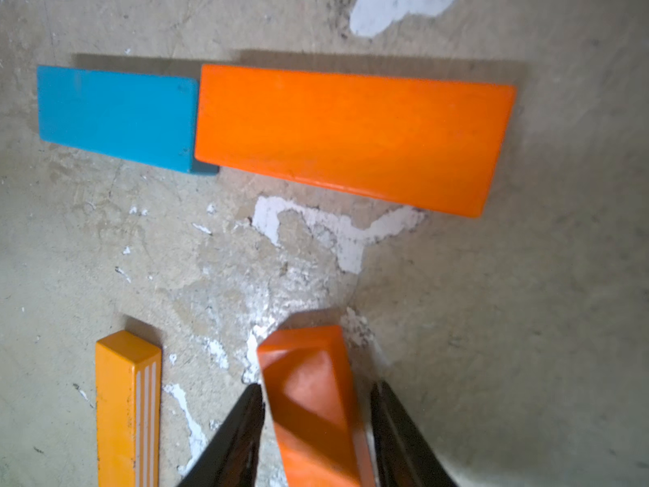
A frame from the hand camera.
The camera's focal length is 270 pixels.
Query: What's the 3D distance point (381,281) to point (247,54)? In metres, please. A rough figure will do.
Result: 0.09 m
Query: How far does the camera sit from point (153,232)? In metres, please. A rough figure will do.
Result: 0.12 m
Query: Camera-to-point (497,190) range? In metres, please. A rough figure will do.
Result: 0.08 m
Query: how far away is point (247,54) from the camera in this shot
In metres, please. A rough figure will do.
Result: 0.10 m
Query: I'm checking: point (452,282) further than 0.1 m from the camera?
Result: no
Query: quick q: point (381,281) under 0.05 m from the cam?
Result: no
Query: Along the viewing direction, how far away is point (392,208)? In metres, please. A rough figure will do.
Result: 0.09 m
